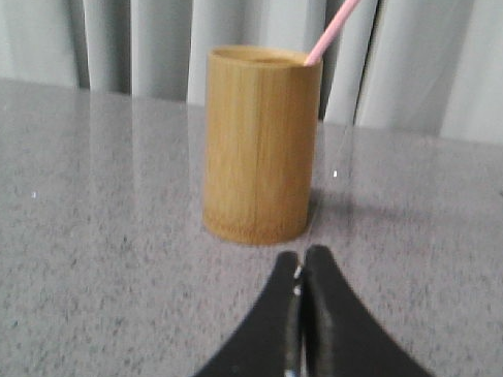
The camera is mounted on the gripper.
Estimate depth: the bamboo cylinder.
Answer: approximately 31.7 cm
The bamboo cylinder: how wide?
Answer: approximately 7.4 cm
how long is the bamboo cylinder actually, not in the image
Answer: approximately 14.7 cm
